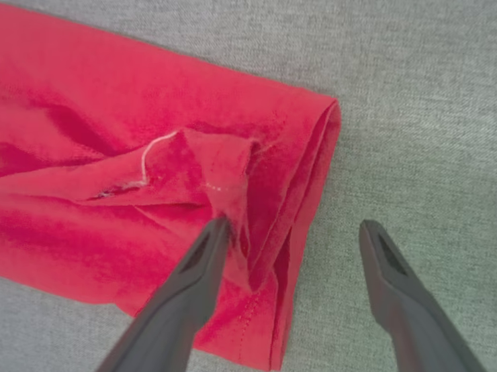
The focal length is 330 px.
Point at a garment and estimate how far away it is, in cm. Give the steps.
Location: (64, 142)
Endpoints: (37, 287), (111, 34)
Apparent span = √((111 − 37)² + (287 − 34)²) = 264 px
Actual span ≈ 12.1 cm
Distance = focal length × actual span / apparent span = 330 × 12.1 / 264 = 15.1 cm
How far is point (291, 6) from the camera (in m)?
0.14
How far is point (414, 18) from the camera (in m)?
0.13
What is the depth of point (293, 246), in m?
0.13
